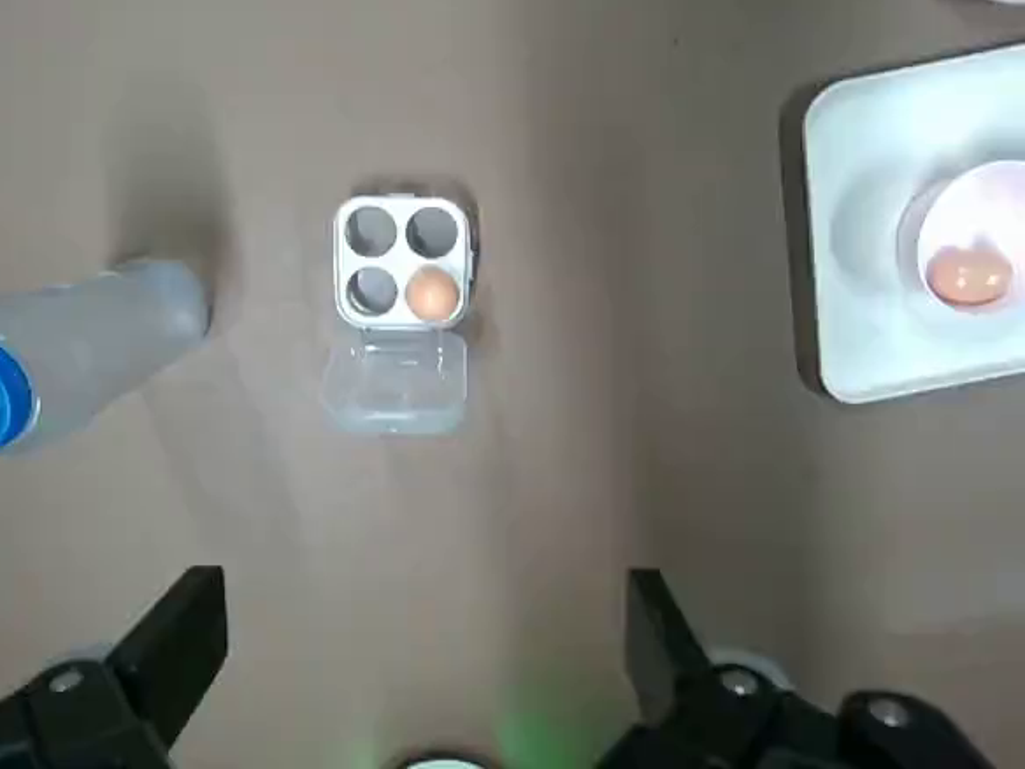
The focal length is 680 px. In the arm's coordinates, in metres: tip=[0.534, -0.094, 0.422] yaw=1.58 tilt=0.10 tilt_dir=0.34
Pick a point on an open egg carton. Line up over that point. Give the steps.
Open egg carton: pixel (401, 262)
Where the gripper would land: (447, 313)
Gap right in the image ≈ -0.036 m
Gap up in the image ≈ 0.037 m
Image right, in the arm's axes = (cos(yaw), sin(yaw)) = (cos(1.58), sin(1.58)) = (-0.009, 1.000)
Image up, in the arm's axes = (-sin(yaw), cos(yaw)) = (-1.000, -0.009)
Move = gap right × image right + gap up × image up = -0.036 × (-0.009, 1.000) + 0.037 × (-1.000, -0.009) = (-0.037, -0.036) m
Target = tip + move = (0.534, -0.094) + (-0.037, -0.036) = (0.497, -0.130) m
Length of the move = √((-0.037)² + (-0.036)²) = 0.052 m
Lined up already (within 0.02 m)? 0.052 ≥ 0.02, so no
